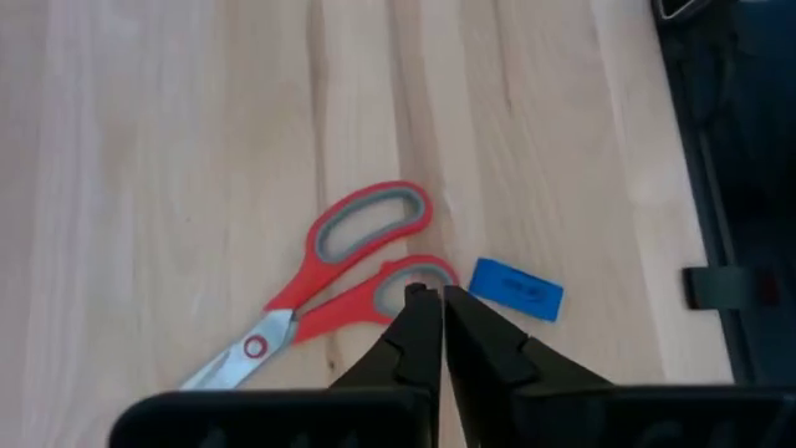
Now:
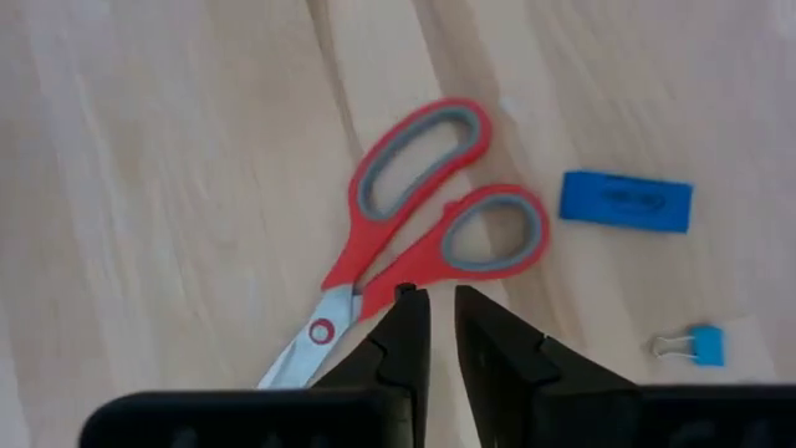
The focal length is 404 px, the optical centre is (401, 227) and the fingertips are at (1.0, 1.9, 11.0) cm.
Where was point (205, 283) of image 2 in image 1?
[155, 286]
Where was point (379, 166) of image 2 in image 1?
[339, 218]
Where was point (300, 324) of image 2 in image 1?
[235, 338]
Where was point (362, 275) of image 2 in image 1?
[302, 305]
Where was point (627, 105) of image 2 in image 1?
[530, 219]
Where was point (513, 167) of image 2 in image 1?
[441, 245]
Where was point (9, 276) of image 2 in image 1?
out of view
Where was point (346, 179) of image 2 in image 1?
[308, 223]
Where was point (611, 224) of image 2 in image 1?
[505, 304]
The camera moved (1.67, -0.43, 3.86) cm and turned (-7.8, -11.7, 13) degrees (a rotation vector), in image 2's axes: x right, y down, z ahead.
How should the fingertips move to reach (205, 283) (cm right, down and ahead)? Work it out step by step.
In image 1: (155, 286)
Lens distortion: small
Without the rotation = (155, 286) rotated by (7.8, 11.7, -13) degrees = (270, 267)
Shift in x = 270 - 205 = 65 px
Pixels from centre = 270 - 401 = -131 px
Depth = (focal length · move right - pixels from centre · move ahead) / shift = (404 · 1.67 - (-131) · 3.86) / 65 = (674.68 - (-505.66)) / 65 = 1180.34 / 65 = 18.2 cm
Right of the camera = (x - centre x) · depth / focal length = (205 - 401) · 18.2 / 404 = -8.8 cm
Down from the camera = (y - centre y) · depth / focal length = (283 - 227) · 18.2 / 404 = 2.5 cm
From the fingertips = (right, down, depth) - fingertips = (-8.8, 2.5, 18.2) - (1.0, 1.9, 11.0) = (-9.8, 0.6, 7.2) cm
Between the fingers? no
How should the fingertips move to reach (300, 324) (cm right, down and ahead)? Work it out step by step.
In image 1: (235, 338)
Lens distortion: small
Without the rotation = (235, 338) rotated by (7.8, 11.7, -13) degrees = (348, 299)
Shift in x = 348 - 300 = 48 px
Pixels from centre = 348 - 401 = -53 px
Depth = (focal length · move right - pixels from centre · move ahead) / shift = (404 · 1.67 - (-53) · 3.86) / 48 = (674.68 - (-204.58)) / 48 = 879.26 / 48 = 18.3 cm
Right of the camera = (x - centre x) · depth / focal length = (300 - 401) · 18.3 / 404 = -4.6 cm
Down from the camera = (y - centre y) · depth / focal length = (324 - 227) · 18.3 / 404 = 4.4 cm
From the fingertips = (right, down, depth) - fingertips = (-4.6, 4.4, 18.3) - (1.0, 1.9, 11.0) = (-5.6, 2.5, 7.3) cm
Between the fingers? no
